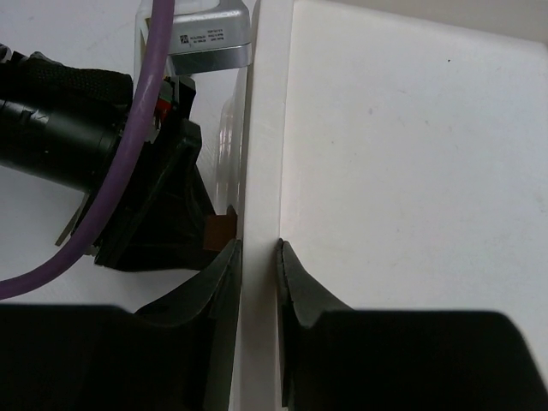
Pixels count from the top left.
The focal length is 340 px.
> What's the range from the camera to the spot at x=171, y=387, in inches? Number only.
2.1
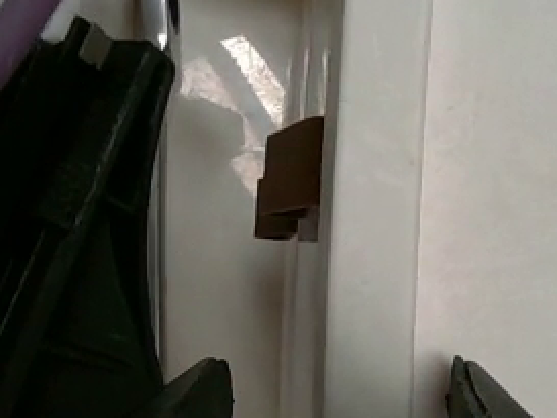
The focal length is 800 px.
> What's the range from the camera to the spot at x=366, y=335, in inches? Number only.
5.3
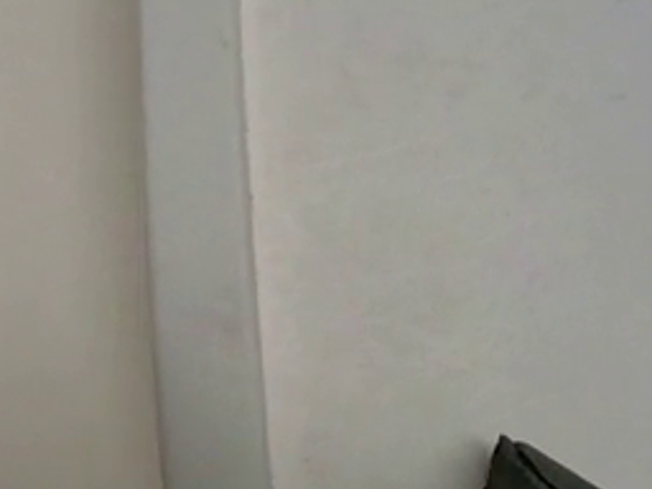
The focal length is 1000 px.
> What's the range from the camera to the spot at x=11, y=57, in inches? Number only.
9.5
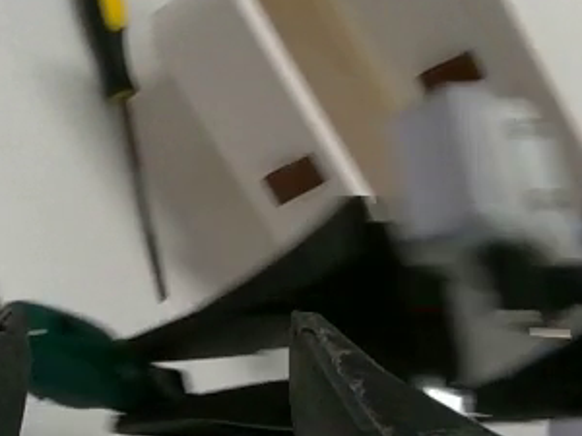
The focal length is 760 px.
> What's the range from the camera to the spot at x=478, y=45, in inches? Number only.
18.8
